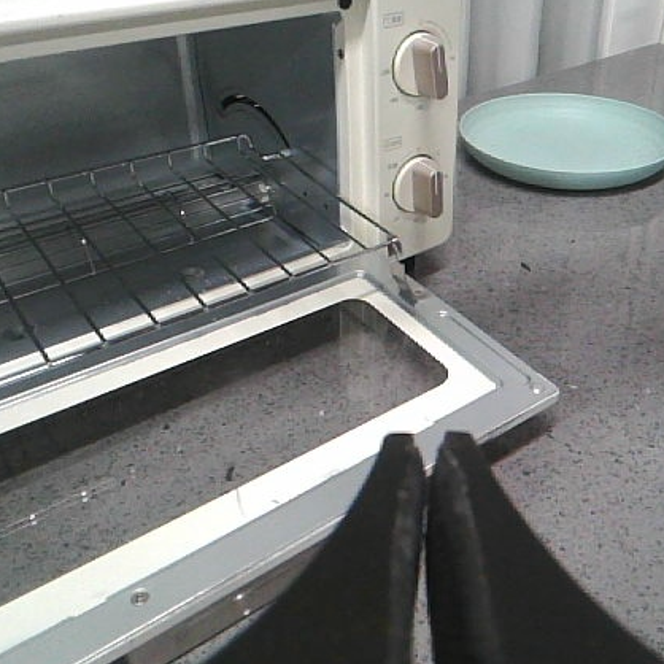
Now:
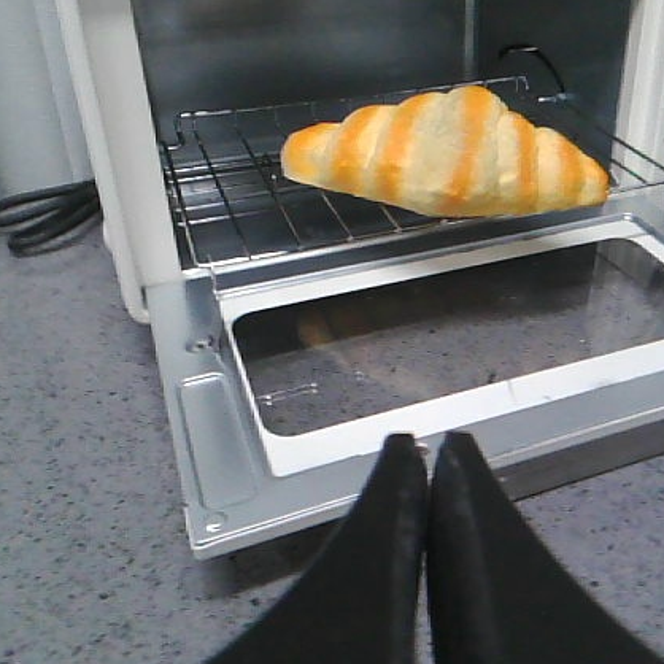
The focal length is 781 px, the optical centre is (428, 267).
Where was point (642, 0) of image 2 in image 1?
[343, 66]
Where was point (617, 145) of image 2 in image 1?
[340, 206]
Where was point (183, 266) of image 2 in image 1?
out of view
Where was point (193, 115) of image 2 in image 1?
out of view
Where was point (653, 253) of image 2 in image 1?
[383, 312]
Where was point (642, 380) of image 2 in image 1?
[368, 463]
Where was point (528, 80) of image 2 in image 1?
[250, 138]
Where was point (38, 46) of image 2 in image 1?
out of view
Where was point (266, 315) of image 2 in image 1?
out of view
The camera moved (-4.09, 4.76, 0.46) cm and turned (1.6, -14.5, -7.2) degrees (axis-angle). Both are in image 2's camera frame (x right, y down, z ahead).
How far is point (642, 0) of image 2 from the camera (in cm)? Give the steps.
In image 1: (343, 66)
Lens distortion: small
Without the rotation = (343, 66) rotated by (-1.6, 14.5, 7.2) degrees = (566, 91)
Parallax in y = 91 - 0 = 91 px
Pixels from centre = 91 - 267 = -176 px
Depth = (focal length * move down - pixels from centre * move ahead) / parallax = (781 * 4.76 - (-176) * 0.46) / 91 = (3717.56 - (-80.96)) / 91 = 3798.52 / 91 = 41.7 cm
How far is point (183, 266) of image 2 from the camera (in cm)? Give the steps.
In image 1: out of view, so can't triangulate
Depth ≈ 39.1 cm
